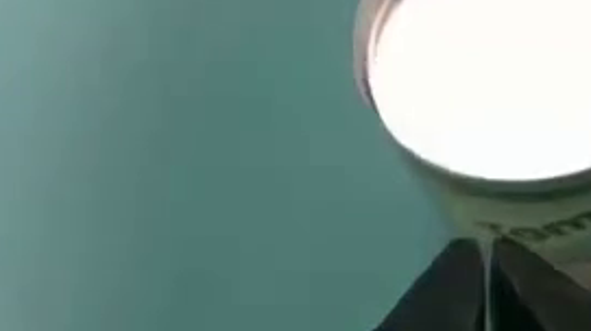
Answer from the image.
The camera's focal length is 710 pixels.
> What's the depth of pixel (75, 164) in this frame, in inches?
around 11.3in
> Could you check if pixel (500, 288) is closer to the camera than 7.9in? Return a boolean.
true
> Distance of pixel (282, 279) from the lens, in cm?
around 23.1cm
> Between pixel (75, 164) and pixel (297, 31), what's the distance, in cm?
around 9.9cm
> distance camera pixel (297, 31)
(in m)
around 0.275m
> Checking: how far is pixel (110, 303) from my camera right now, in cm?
around 25.3cm
